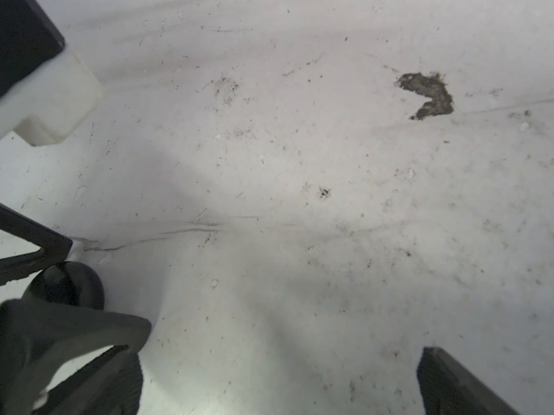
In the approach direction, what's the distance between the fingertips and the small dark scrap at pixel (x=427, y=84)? 4.1 inches
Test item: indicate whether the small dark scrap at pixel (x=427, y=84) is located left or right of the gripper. right
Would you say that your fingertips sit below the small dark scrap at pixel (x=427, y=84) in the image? yes
